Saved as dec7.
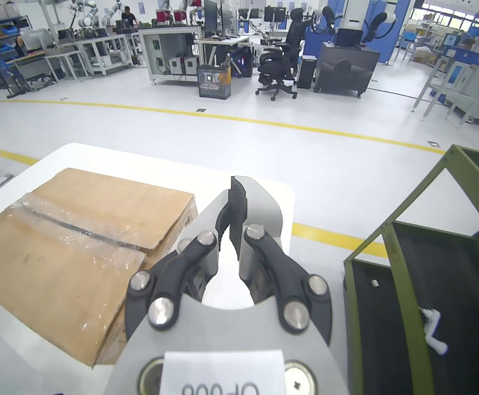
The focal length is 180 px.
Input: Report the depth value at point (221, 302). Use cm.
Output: 33.4 centimeters
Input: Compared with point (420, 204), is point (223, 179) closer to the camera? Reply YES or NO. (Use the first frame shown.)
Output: YES
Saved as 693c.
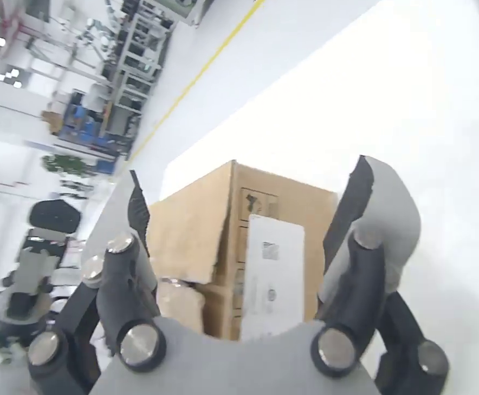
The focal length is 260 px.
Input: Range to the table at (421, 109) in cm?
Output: 25.9 centimeters
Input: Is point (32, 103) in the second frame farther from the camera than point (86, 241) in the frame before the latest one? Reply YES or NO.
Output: YES
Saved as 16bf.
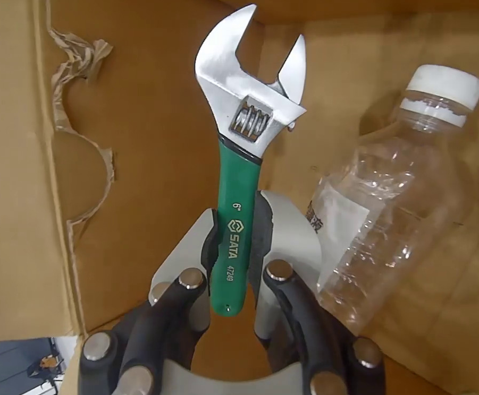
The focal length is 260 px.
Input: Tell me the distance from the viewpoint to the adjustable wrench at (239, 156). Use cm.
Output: 10.2 centimeters
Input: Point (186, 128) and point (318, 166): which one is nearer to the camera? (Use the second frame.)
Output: Point (318, 166)
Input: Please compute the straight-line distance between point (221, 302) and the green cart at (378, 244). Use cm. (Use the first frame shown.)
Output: 115.2 centimeters
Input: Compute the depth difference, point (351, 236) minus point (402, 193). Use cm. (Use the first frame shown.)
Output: -25.4 centimeters
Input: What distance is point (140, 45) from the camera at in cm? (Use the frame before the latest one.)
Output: 437.1 centimeters
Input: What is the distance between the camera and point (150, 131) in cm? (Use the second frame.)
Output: 423.3 centimeters
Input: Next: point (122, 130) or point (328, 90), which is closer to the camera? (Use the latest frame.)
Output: Point (122, 130)
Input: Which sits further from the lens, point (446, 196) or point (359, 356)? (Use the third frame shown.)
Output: Point (446, 196)
